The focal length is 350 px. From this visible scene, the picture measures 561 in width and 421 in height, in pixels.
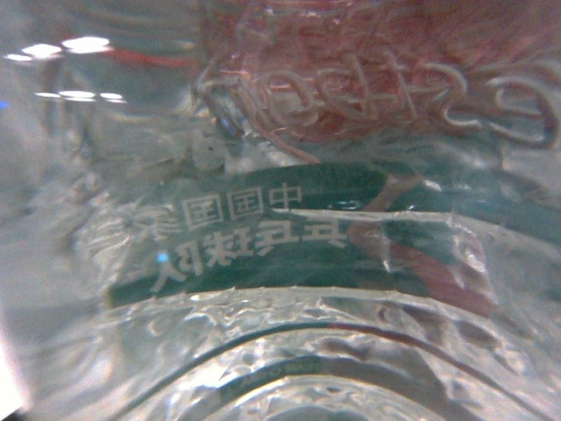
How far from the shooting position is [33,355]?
0.190 meters

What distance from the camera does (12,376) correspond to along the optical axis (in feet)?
0.643
